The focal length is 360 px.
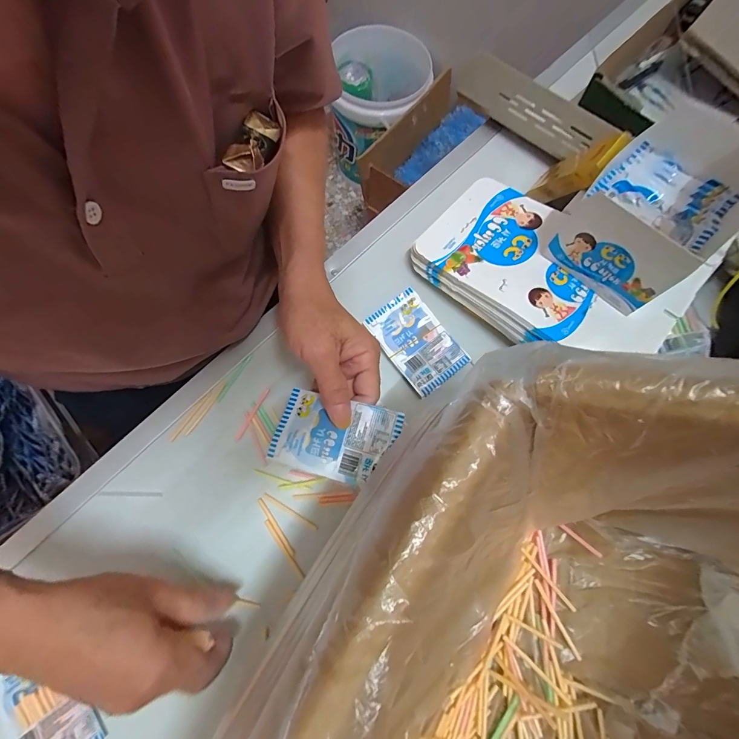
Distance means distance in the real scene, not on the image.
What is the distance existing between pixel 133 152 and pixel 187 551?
323 millimetres

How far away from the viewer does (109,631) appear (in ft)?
0.745

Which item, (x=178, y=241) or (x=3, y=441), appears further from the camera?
(x=3, y=441)

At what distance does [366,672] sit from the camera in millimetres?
128

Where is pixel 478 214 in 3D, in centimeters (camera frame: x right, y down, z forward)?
(12.3, -17.4, 40.2)

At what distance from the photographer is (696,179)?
34.5 centimetres

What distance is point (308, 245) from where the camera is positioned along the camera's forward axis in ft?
0.998

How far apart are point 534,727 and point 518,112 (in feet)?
2.037

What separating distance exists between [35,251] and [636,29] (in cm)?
80.1

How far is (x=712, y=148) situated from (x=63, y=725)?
2.745 feet

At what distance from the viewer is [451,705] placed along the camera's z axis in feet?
0.944

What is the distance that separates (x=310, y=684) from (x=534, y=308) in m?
0.336

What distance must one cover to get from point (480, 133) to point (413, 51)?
720mm

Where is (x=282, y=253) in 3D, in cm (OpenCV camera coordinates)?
(-7.8, -10.3, 31.7)

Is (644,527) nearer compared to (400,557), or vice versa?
(400,557)

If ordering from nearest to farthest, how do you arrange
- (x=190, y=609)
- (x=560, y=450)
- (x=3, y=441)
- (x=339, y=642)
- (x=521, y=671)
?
1. (x=339, y=642)
2. (x=560, y=450)
3. (x=190, y=609)
4. (x=521, y=671)
5. (x=3, y=441)

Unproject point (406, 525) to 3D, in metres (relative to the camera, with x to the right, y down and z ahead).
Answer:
(0.015, 0.062, 0.143)

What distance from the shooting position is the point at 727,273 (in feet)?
1.323

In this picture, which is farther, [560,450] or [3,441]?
[3,441]

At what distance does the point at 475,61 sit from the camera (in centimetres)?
43.6

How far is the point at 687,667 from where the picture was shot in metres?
0.253

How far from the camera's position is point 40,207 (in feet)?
0.534

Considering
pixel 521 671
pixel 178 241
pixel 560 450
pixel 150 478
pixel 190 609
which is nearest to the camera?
pixel 560 450
